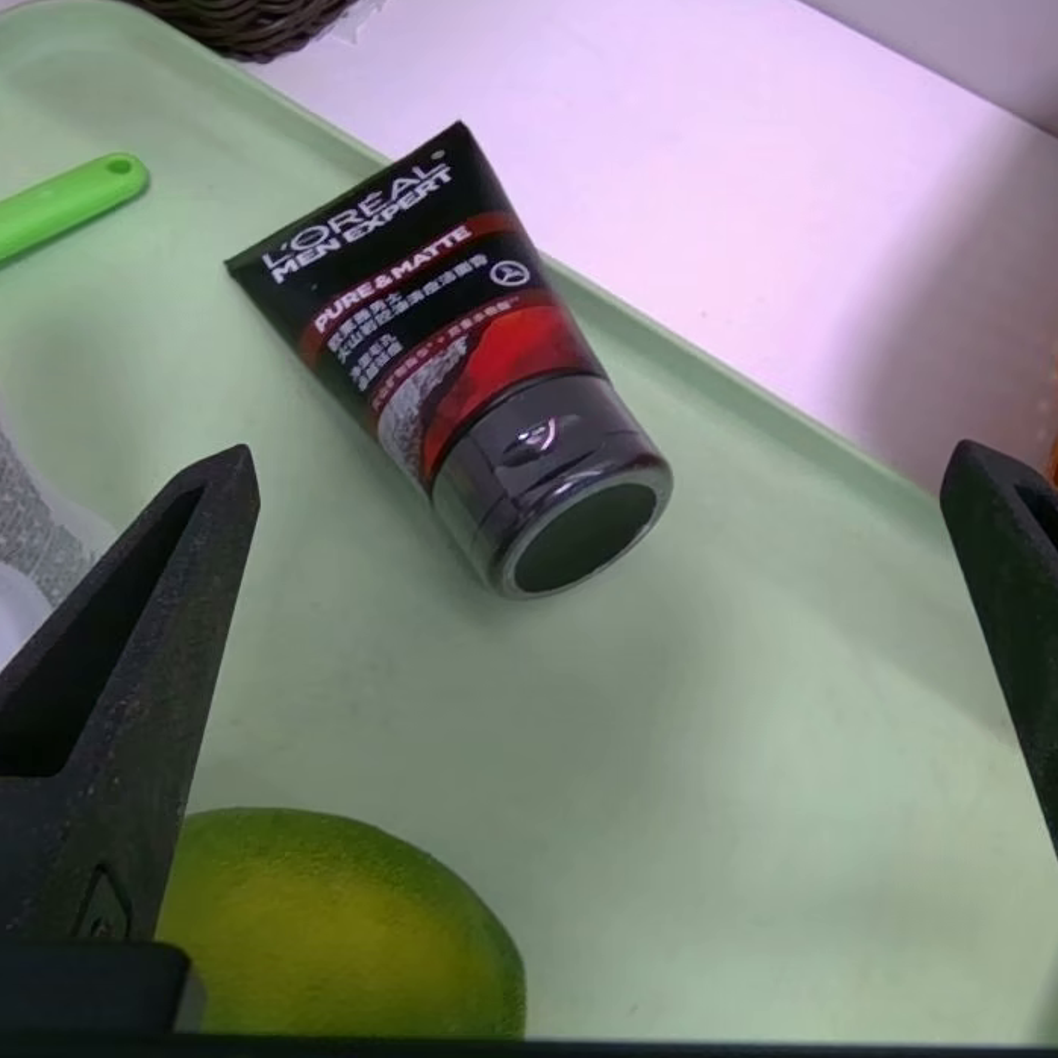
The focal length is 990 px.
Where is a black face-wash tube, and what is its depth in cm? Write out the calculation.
Pixel: (399, 287)
Opposite edges: (377, 437), (572, 320)
Size in the image = sqrt((572 - 377)^2 + (437 - 320)^2) = 227 px
Real size ≈ 5.2 cm
Depth = focal length * real size / size in the image = 990 * 5.2 / 227 = 22.7 cm
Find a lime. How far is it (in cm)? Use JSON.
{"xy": [338, 934], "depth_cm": 15.0}
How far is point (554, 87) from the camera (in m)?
0.318
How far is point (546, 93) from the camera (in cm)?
31.6
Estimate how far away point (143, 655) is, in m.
0.087
